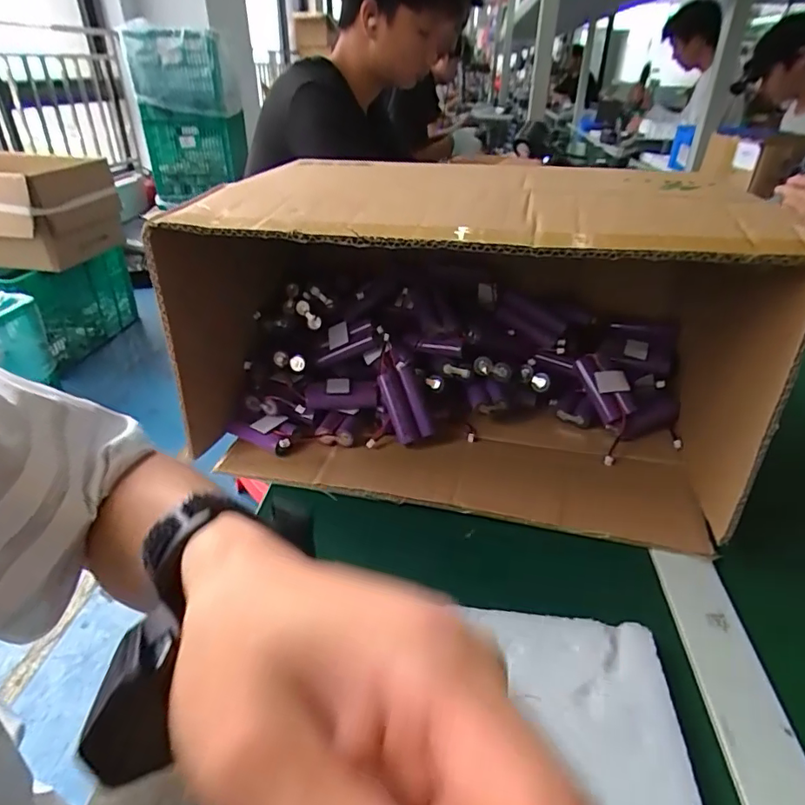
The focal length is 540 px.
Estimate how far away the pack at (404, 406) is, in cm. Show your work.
Endpoints: (382, 366), (425, 438)
True span ≈ 7.5 cm
Apparent span = √((425 - 382)² + (438 - 366)²) = 84 px
Depth = focal length · true span / apparent span = 540 · 7.5 / 84 = 48.2 cm
